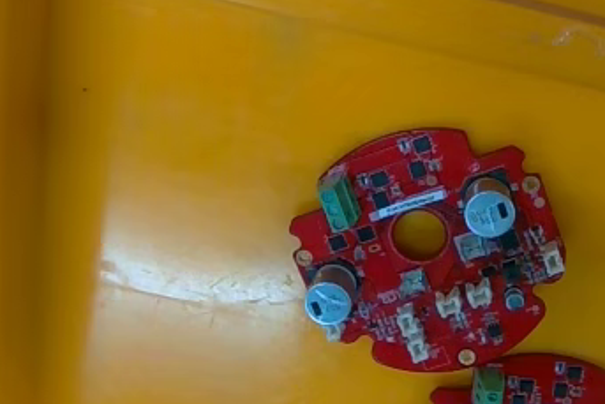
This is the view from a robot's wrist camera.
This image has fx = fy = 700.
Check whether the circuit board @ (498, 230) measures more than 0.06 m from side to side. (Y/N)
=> Y.
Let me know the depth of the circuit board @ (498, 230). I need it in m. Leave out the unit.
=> 0.222
